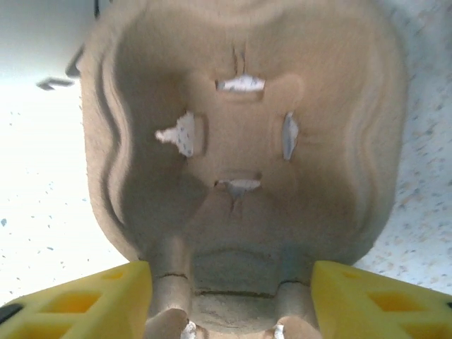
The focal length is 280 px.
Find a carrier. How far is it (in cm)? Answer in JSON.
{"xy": [240, 106], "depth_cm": 12.8}
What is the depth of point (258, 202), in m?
0.122
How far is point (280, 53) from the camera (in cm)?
10.3
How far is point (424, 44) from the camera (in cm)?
12.0
